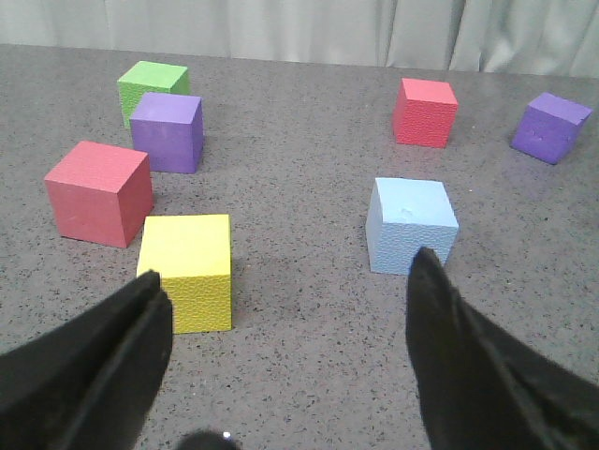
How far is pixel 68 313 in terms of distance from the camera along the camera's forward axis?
1.110 ft

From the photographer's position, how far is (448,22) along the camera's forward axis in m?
0.736

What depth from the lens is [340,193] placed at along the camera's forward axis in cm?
48.2

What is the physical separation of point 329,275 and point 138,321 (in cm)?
30.4

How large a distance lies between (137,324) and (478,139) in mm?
584

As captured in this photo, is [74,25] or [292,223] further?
[74,25]

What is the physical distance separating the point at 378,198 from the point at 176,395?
0.215m

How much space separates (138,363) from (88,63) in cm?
70.0

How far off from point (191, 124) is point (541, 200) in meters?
0.380

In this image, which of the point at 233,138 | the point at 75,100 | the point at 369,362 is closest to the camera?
the point at 369,362

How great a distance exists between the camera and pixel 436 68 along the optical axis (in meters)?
0.786

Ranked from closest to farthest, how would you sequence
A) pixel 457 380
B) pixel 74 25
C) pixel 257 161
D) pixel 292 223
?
1. pixel 457 380
2. pixel 292 223
3. pixel 257 161
4. pixel 74 25

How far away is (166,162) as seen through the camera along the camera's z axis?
1.565 feet

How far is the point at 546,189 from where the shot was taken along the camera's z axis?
0.521 meters

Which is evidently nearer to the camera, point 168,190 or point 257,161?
point 168,190

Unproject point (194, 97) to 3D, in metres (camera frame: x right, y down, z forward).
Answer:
(-0.114, -0.113, 0.493)

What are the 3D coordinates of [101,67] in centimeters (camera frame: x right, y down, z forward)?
(-29.1, -20.1, 67.8)

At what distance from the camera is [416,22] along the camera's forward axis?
730 millimetres

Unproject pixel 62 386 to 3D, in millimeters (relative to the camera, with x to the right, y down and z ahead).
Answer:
(-36, 27, 69)

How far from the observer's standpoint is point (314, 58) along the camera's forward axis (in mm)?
762

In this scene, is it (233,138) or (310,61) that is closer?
(233,138)

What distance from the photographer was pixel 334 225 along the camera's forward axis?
0.441 meters

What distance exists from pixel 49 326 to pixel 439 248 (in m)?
0.300
